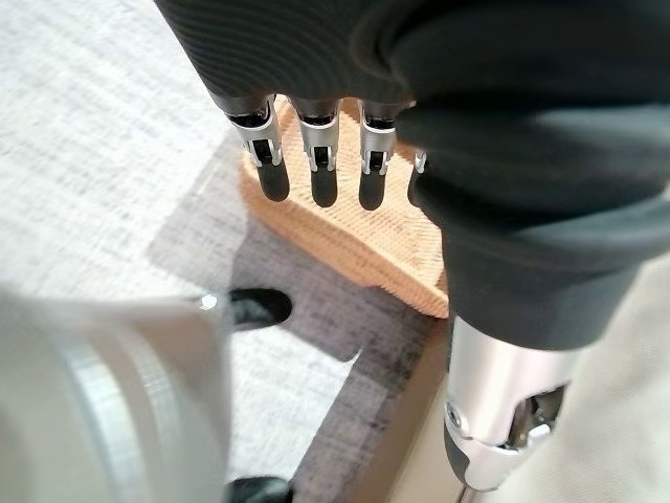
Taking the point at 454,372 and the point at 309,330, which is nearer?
the point at 454,372

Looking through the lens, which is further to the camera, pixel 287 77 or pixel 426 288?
pixel 426 288

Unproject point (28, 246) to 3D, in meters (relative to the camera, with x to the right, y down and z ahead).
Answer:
(-0.458, -0.034, 0.480)

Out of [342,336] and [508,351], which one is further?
[342,336]

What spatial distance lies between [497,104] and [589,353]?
20.16 inches

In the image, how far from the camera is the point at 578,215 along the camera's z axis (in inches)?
2.10

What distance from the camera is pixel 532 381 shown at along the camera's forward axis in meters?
0.073

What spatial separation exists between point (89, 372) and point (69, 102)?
532mm

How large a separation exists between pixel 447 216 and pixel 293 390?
58.5cm

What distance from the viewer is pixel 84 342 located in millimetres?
184

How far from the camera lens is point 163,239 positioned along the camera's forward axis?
20.83 inches

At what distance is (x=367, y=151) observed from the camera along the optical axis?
0.151 metres

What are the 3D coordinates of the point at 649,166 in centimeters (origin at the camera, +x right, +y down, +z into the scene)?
(4.4, -1.5, 4.7)

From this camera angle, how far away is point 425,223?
0.581 m

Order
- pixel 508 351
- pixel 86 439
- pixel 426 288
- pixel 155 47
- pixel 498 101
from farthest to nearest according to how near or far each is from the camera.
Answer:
1. pixel 155 47
2. pixel 426 288
3. pixel 86 439
4. pixel 508 351
5. pixel 498 101

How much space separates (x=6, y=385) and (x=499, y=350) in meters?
0.214

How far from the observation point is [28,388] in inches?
6.21

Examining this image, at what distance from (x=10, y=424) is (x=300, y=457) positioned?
518mm

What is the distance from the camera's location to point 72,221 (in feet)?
1.623

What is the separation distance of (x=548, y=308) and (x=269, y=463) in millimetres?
626

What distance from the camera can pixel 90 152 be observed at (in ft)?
1.659

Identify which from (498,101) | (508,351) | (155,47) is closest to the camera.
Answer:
(498,101)

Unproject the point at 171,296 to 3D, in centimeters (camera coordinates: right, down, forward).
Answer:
(-27.5, 4.1, 52.8)
